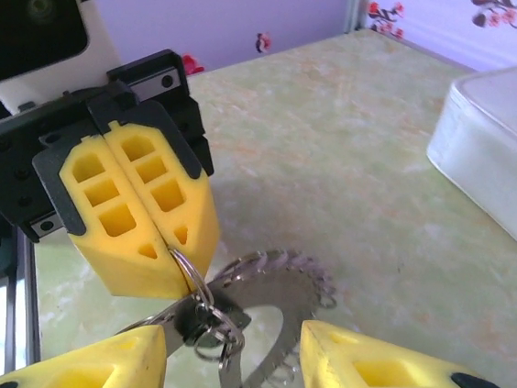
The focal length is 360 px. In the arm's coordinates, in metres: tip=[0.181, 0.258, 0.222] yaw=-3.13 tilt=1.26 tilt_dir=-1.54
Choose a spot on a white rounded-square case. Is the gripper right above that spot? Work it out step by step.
White rounded-square case: pixel (480, 154)
Where the gripper would land: below the picture
Offset right in the picture ≈ 0.252 m
Offset up in the picture ≈ 0.254 m
Picture right, in the arm's axes = (cos(yaw), sin(yaw)) = (cos(-3.13), sin(-3.13)) = (-1.000, -0.012)
Picture up, in the arm's axes = (-sin(yaw), cos(yaw)) = (0.012, -1.000)
Move = offset right * picture right + offset up * picture up = 0.252 * (-1.000, -0.012) + 0.254 * (0.012, -1.000) = (-0.249, -0.257) m
Goal = tip + move = (0.181, 0.258) + (-0.249, -0.257) = (-0.068, 0.001) m
Distance to move = sqrt((-0.249)^2 + (-0.257)^2) = 0.358 m
Lined up (within 0.02 m)? 0.358 >= 0.02, so no
